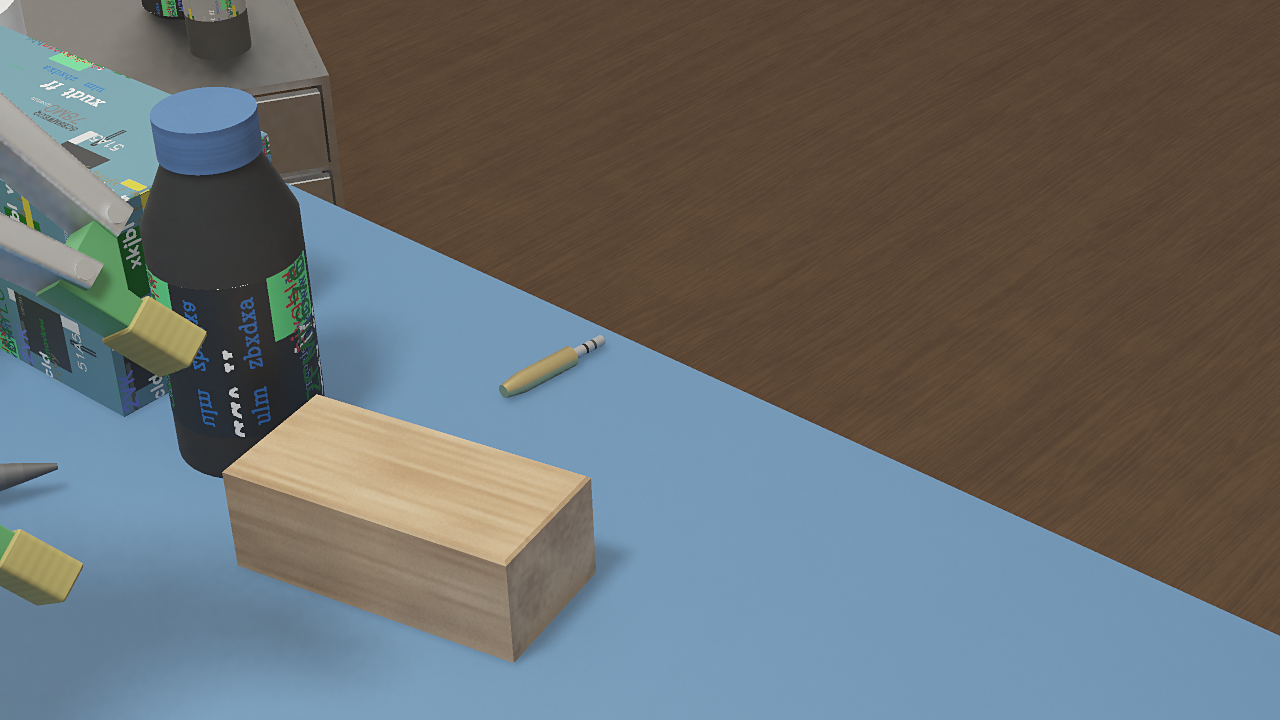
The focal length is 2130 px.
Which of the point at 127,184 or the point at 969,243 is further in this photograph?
the point at 969,243

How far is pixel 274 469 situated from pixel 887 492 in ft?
0.584

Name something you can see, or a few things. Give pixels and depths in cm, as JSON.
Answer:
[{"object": "block", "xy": [413, 525], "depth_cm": 56.2}, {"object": "plug", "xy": [547, 368], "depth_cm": 67.8}]

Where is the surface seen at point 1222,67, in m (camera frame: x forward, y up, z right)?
(3.045, 0.418, 0.833)

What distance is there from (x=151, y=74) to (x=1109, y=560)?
1.594 meters

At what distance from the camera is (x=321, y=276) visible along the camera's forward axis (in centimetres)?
74.3

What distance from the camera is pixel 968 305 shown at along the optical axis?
98.96 inches

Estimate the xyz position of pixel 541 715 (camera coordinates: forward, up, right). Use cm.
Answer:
(54.8, -9.2, -2.5)

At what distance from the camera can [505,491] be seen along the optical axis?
0.573 metres

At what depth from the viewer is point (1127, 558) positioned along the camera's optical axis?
6.886ft

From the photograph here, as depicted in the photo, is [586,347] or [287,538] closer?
[287,538]

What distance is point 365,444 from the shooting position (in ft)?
1.949

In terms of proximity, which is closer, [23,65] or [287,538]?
[287,538]

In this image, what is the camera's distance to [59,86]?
2.333 ft

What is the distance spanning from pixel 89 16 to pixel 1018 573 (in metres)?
1.751

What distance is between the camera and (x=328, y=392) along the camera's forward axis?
26.78 inches

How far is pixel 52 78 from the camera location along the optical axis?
0.717 m

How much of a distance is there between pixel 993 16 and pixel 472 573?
2789 mm
